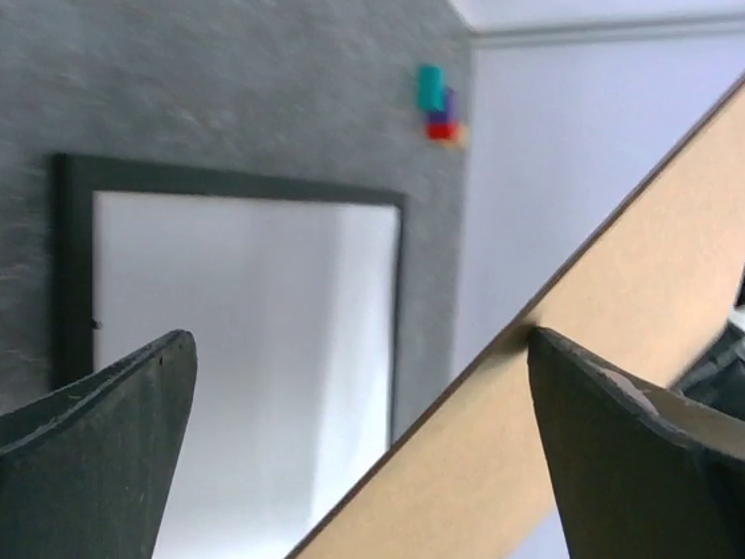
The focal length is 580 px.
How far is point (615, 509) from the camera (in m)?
0.095
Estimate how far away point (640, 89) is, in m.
0.855
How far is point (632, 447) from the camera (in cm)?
8.8
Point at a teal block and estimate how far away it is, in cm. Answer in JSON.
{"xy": [429, 101], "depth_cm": 69.5}
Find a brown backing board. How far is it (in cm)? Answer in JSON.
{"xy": [441, 509], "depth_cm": 17.9}
